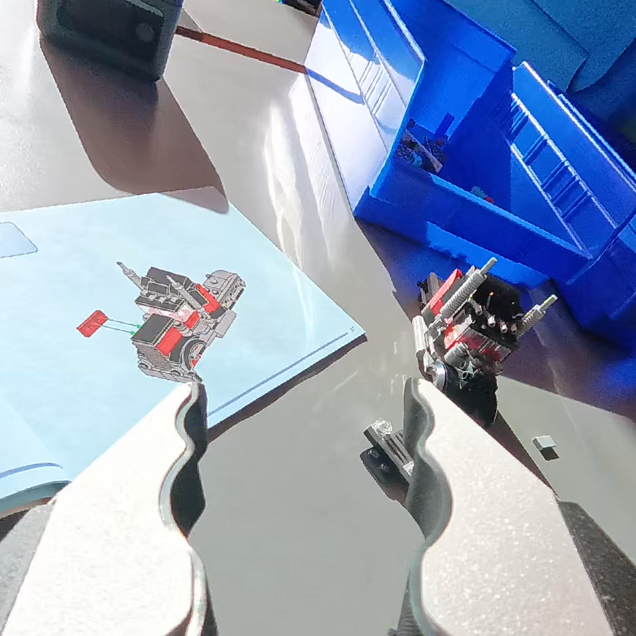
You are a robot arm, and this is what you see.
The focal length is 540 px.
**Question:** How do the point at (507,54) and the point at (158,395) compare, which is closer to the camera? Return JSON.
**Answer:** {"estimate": "point at (158,395)"}

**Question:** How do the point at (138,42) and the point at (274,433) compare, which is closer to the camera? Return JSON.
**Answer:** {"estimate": "point at (274,433)"}

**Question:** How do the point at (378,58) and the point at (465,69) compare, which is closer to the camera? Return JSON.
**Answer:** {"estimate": "point at (378,58)"}

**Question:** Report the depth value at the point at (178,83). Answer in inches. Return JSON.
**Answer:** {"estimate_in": 16.6}

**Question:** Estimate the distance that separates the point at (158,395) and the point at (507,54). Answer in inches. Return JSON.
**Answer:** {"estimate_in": 22.9}

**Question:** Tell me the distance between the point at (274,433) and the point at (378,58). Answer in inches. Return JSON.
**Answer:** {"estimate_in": 12.0}

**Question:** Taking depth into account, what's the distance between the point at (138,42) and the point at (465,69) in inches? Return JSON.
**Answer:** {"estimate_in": 15.0}

